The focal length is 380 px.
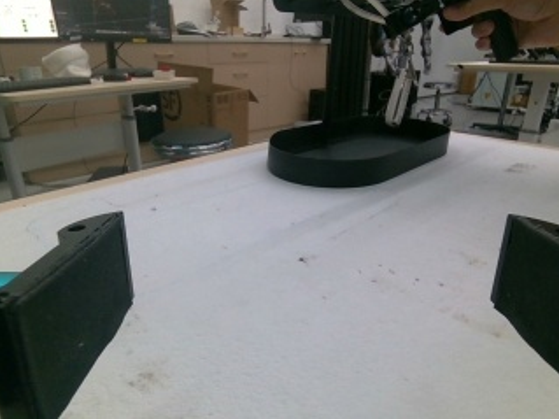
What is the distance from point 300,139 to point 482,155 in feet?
0.816

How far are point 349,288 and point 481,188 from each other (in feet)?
0.806

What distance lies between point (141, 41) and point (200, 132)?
69.6 cm

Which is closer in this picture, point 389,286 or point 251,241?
point 389,286

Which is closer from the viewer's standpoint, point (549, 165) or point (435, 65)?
point (549, 165)

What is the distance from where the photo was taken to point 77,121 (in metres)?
2.150

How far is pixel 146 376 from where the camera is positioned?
17.0 cm

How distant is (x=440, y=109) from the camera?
371.3 centimetres

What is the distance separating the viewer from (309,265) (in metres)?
0.258

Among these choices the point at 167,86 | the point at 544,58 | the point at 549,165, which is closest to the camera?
the point at 549,165

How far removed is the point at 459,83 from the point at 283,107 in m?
1.890

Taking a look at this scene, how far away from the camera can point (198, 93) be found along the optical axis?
223.4 centimetres

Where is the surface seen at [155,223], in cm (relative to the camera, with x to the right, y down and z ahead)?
(-10.4, 1.2, 31.6)

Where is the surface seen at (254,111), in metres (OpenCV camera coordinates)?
(-0.207, -0.816, 3.156)

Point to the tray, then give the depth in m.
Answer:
(340, 163), 0.385 m

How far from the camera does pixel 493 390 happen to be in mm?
165

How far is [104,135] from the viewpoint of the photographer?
191.9cm

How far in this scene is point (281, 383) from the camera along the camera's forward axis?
168 millimetres
